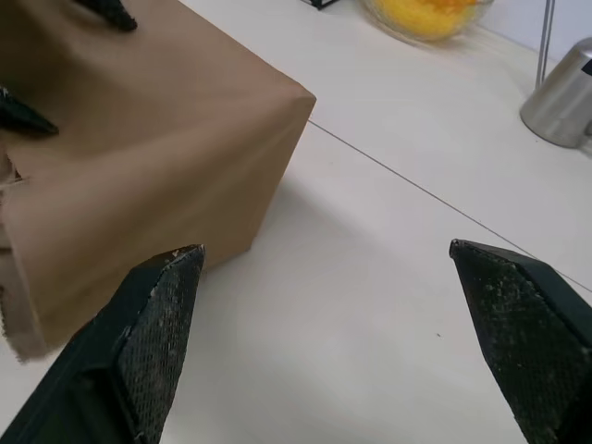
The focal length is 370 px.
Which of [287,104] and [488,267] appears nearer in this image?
[488,267]

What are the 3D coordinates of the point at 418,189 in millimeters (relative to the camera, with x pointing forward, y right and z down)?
(318, 110, -28)

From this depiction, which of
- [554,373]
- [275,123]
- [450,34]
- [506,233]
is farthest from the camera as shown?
[450,34]

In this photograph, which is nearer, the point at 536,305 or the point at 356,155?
the point at 536,305

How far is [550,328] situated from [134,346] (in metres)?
0.07

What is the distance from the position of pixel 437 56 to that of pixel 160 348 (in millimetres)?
529

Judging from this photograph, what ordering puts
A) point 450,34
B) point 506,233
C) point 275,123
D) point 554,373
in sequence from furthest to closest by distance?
point 450,34, point 506,233, point 275,123, point 554,373

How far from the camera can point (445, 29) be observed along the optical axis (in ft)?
1.61

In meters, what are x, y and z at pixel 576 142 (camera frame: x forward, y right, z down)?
(0.420, 0.328, -0.090)

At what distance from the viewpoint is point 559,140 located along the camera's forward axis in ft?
1.38

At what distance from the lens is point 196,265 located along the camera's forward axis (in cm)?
9.7

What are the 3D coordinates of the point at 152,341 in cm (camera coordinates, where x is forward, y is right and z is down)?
(6.8, -2.6, 2.3)

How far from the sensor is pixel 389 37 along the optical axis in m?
0.49

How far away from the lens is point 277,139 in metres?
0.17

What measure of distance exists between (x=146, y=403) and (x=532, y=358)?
72 mm

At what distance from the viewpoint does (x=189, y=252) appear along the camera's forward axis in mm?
92

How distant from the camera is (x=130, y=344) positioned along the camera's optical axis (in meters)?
0.06

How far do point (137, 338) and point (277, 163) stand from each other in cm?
12.9

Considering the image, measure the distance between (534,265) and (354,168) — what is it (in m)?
0.24

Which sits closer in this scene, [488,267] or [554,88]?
[488,267]

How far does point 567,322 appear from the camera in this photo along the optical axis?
0.201 ft

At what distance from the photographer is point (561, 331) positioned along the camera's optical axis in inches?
2.45

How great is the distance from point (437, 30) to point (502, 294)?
0.52 m
